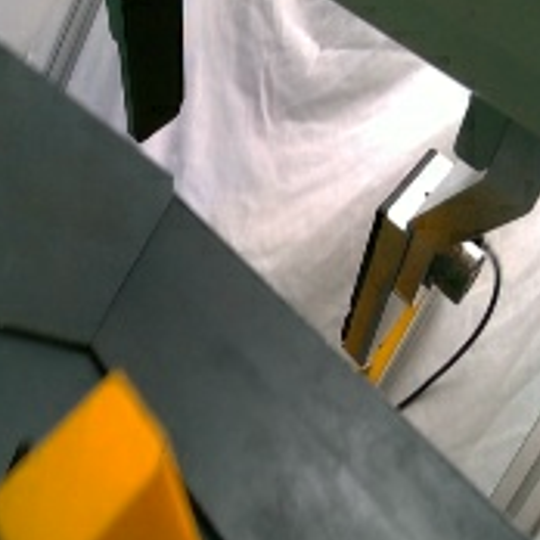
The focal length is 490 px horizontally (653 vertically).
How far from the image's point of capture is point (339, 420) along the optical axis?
473 millimetres

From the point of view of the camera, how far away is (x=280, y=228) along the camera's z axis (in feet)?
2.297

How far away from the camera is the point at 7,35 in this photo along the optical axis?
3.051 feet

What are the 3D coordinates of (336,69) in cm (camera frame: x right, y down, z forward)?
(9.5, -21.9, 73.7)

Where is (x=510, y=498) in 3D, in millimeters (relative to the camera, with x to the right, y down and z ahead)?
(229, 164, 480)

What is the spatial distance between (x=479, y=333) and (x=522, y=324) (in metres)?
0.052

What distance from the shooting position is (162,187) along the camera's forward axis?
0.645 m

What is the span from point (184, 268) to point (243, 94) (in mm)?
312

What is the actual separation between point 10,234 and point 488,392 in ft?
1.671

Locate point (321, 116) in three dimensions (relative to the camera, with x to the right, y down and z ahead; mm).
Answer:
(73, -168, 733)

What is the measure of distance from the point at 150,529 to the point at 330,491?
0.301 metres

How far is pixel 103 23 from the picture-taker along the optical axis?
0.938 metres

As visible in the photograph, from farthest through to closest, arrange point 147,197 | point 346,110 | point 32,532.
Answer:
point 346,110 > point 147,197 > point 32,532

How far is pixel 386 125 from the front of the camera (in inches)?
26.77

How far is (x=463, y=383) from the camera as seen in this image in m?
0.565

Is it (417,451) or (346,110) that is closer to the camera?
(417,451)

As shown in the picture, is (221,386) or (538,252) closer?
(221,386)

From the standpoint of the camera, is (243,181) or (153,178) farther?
(243,181)

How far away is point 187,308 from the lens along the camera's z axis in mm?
540

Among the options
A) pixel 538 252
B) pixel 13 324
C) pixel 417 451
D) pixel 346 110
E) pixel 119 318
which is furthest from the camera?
pixel 346 110

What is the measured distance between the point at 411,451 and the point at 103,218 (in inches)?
14.61

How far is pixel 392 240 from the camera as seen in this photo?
112mm

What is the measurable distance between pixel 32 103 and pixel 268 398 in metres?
0.323
